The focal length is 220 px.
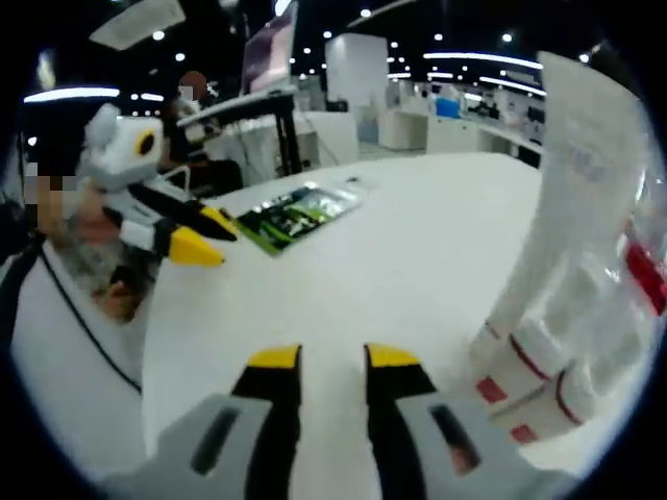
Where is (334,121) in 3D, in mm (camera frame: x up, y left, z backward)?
(1111, 1, -1674)

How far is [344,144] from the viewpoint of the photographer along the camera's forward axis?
1.828 m

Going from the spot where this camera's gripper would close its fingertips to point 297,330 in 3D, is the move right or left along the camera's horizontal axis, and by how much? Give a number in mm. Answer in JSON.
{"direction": "left", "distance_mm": 39}

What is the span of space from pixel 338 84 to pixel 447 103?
2.049 metres

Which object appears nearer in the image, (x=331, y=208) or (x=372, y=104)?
(x=331, y=208)

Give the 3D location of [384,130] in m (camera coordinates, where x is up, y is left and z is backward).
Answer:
(1.864, -0.786, -3.026)

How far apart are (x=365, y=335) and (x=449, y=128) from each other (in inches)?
107.53

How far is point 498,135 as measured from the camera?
1634 mm

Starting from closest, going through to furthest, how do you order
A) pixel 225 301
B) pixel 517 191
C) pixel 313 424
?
pixel 313 424 → pixel 225 301 → pixel 517 191

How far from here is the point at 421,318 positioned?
15.7cm

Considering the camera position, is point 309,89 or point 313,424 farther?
point 309,89

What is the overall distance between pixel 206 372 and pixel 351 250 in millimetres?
179

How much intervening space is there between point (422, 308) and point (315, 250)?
0.124 m

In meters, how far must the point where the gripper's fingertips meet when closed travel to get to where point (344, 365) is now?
0.025

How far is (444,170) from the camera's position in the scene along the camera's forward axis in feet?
1.399

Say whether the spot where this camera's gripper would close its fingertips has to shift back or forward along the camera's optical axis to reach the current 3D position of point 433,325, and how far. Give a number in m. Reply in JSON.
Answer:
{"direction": "forward", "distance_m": 0.022}

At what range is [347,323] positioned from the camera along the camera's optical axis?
15.9 centimetres

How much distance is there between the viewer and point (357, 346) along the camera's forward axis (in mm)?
144

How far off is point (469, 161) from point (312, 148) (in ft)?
5.087

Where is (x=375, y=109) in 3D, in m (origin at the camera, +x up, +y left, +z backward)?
(2.411, -0.720, -3.191)

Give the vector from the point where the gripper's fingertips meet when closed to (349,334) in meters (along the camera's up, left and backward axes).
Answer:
(-0.008, 0.000, -0.024)

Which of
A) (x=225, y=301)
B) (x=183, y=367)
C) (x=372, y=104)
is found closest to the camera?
(x=183, y=367)

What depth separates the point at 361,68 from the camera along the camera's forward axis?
2.850 meters

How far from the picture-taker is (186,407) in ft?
0.322

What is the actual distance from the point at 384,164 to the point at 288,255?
1.130 feet

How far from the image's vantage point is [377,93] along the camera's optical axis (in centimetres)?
290.9

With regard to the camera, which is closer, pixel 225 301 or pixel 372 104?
pixel 225 301
